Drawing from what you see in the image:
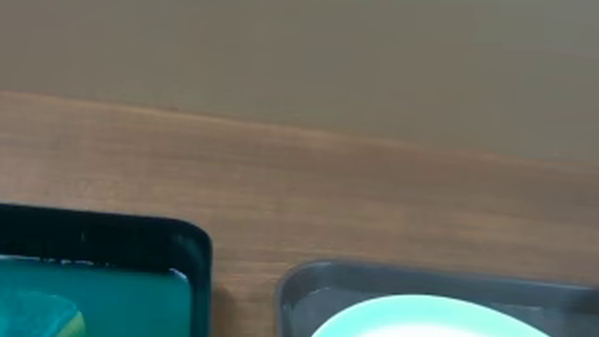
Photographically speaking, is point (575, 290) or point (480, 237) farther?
point (480, 237)

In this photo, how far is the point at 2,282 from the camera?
0.368 m

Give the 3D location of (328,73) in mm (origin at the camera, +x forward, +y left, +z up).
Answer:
(600, -27, 91)

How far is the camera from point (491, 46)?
600mm

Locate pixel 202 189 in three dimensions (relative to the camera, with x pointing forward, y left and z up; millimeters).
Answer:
(503, 79, -17)

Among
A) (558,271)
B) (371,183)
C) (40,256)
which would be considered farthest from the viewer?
(371,183)

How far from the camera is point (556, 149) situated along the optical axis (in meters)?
0.658

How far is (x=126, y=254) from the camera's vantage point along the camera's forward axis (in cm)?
38.4

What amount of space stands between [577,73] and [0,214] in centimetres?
53.7

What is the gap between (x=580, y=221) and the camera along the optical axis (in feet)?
1.862

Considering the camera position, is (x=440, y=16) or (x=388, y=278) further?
(x=440, y=16)

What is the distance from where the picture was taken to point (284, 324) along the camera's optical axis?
1.264 ft

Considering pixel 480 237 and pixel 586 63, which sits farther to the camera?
pixel 586 63

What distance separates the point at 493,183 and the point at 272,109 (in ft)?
0.748

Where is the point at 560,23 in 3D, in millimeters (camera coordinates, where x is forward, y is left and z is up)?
(596, -251, 139)

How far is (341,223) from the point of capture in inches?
19.53

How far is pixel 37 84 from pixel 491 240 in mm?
435

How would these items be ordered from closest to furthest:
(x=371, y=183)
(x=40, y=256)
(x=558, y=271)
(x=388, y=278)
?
(x=40, y=256)
(x=388, y=278)
(x=558, y=271)
(x=371, y=183)

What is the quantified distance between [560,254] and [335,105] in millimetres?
248

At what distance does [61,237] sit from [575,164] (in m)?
0.535

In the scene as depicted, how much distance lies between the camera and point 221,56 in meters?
0.584

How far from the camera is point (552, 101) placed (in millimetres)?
632

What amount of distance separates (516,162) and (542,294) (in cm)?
23.9
